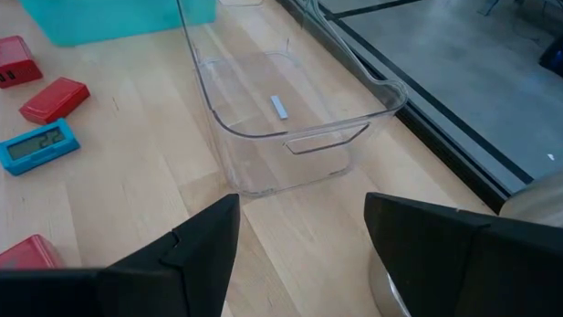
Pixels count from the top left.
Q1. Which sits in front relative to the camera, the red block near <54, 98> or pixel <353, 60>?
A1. The red block near <54, 98>

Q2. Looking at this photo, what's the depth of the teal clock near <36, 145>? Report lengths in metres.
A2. Approx. 0.290 metres

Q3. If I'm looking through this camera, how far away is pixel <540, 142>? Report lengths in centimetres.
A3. Approx. 167.2 centimetres

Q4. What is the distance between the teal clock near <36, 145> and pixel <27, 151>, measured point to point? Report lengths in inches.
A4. Approx. 0.3 inches

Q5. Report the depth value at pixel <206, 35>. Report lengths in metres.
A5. Approx. 0.455 metres

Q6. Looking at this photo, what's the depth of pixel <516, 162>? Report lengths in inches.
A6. Approx. 61.4 inches

